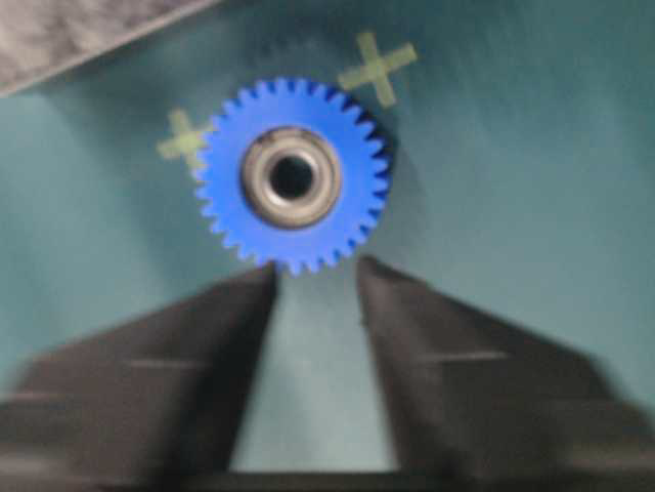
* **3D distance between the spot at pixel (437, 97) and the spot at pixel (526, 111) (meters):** 0.030
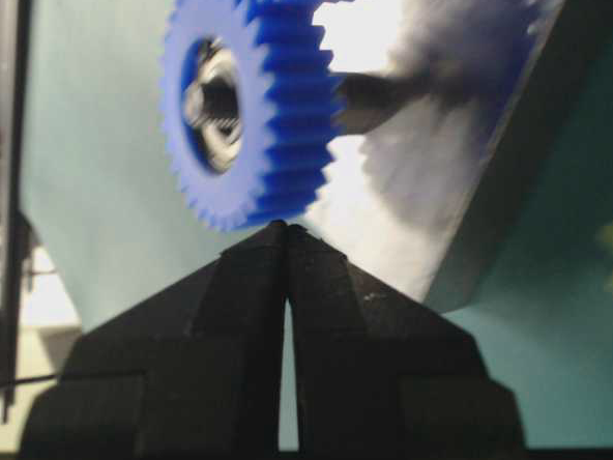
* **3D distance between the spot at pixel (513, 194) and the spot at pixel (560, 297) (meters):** 0.030
